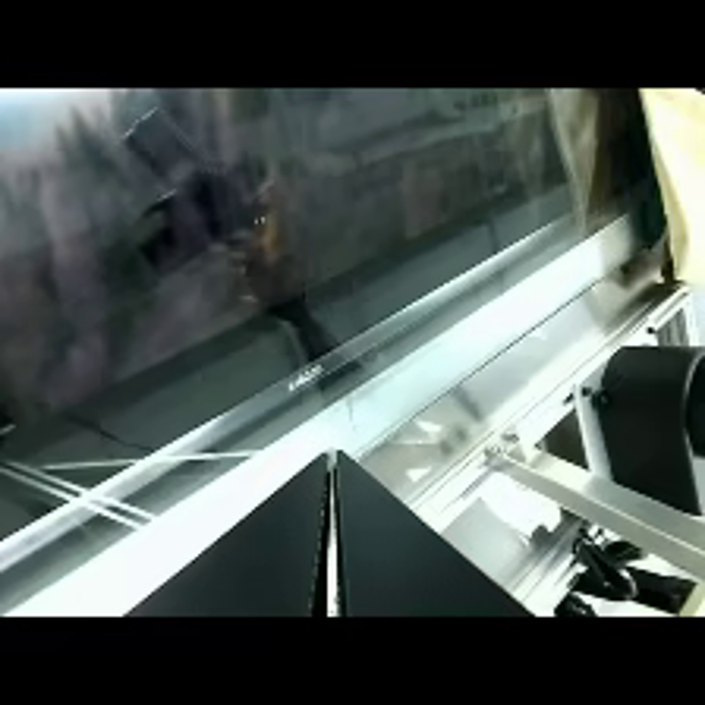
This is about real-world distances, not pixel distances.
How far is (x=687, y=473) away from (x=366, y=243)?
32.7cm

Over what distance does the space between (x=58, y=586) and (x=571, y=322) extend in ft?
1.523

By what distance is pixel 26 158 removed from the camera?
1.080 ft

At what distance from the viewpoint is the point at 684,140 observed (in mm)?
669

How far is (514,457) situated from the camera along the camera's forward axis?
52.4 centimetres

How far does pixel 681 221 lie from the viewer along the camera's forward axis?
2.246 ft

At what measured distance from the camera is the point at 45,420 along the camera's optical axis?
1.128 ft

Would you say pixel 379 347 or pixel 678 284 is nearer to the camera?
pixel 379 347

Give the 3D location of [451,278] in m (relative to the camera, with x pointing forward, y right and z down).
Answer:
(0.545, 0.088, -0.062)

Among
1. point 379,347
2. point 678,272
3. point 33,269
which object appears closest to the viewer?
point 33,269

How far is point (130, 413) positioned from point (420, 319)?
0.229 meters

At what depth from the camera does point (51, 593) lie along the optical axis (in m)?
0.348

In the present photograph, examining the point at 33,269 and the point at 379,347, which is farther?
the point at 379,347

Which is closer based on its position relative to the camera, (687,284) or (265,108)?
(265,108)

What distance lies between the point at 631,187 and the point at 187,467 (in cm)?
51.8

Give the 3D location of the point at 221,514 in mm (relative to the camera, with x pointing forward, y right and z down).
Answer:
(405, -57, 80)

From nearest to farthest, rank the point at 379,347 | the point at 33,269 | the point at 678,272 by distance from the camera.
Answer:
the point at 33,269, the point at 379,347, the point at 678,272

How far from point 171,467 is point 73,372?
2.85 inches

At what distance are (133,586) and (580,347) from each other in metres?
0.434

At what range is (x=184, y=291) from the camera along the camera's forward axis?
39.0cm

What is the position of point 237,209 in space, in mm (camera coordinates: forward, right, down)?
(409, -49, -84)

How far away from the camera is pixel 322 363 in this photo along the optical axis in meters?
0.461

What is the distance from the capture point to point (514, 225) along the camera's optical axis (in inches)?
23.29
